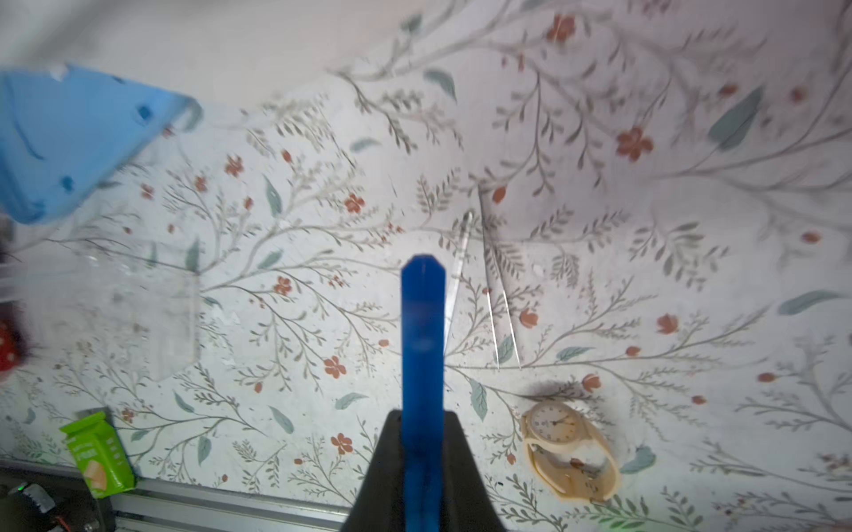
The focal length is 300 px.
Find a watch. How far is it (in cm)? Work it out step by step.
Pixel: (557, 431)
Edge pixels: (542, 479), (596, 428)
Size in pixels = sqrt((596 - 542)^2 + (479 - 428)^2) = 74 px
True size ≈ 4.9 cm
Distance = focal length * true size / size in pixels = 300 * 4.9 / 74 = 19.9 cm
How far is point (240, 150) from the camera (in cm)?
23.1
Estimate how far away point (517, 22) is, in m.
0.179
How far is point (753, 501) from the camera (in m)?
0.186
